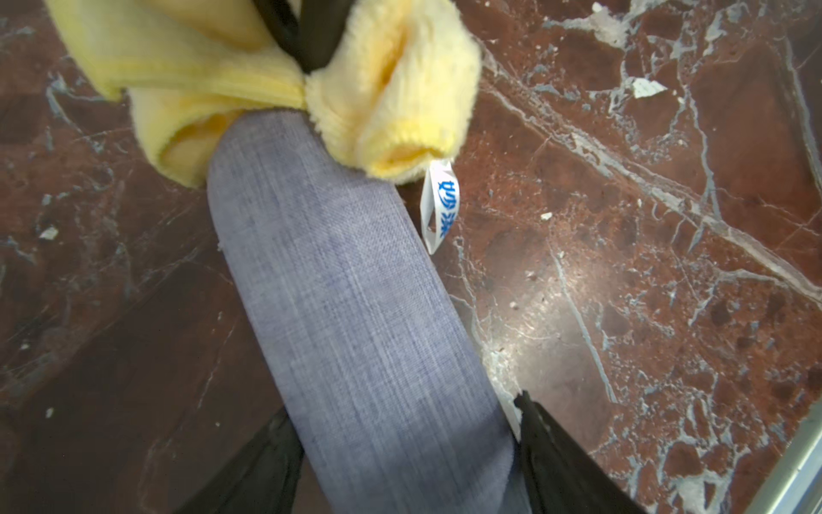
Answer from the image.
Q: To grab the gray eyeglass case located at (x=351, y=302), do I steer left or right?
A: Left.
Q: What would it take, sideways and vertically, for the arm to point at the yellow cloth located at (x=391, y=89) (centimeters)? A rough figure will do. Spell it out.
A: Left zero centimetres, up nine centimetres.
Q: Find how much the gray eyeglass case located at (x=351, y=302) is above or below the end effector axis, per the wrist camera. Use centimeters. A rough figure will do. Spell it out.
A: Up four centimetres.
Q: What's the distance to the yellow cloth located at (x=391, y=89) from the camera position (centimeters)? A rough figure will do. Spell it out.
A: Six centimetres.
